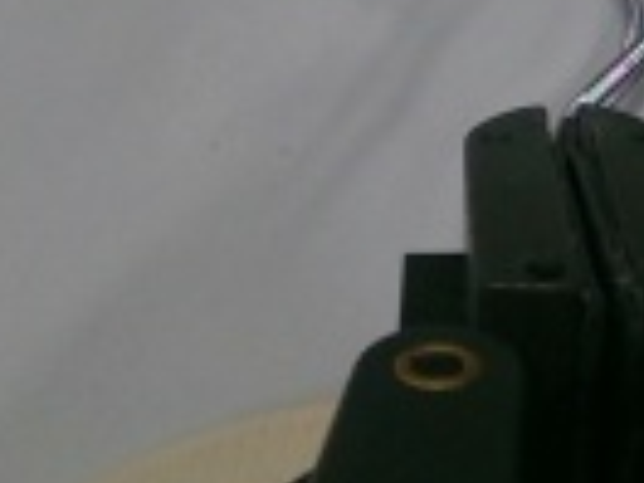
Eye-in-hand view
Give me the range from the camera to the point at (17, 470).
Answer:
13.7 centimeters.
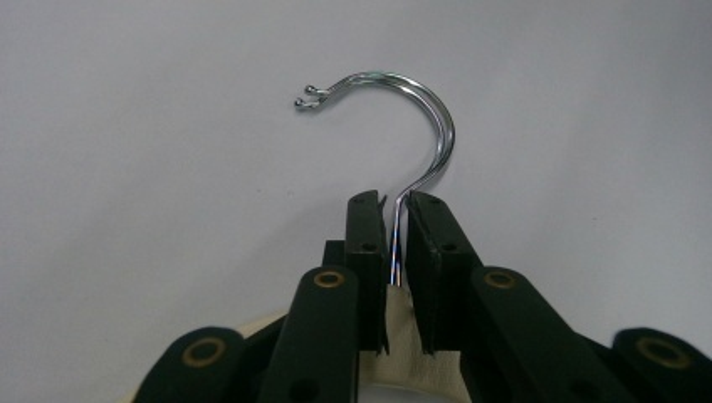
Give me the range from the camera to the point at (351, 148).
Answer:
12.4 centimeters.
